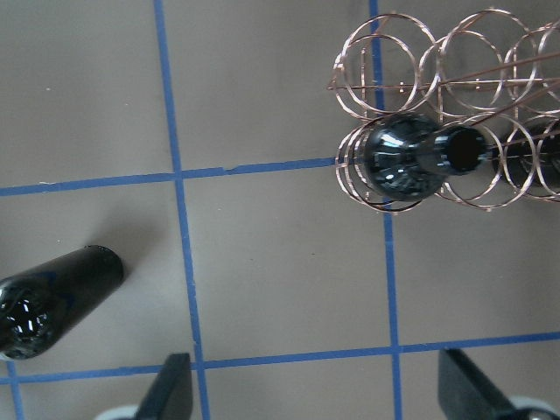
**Question:** What's the distance from my viewpoint to the bottle at column 45, row 299? Round it. Say it as you would aloud.
**Answer:** thirteen inches

**Question:** Compared with the jaws, is the bottle at column 45, row 299 on the left or the right?
**Answer:** left

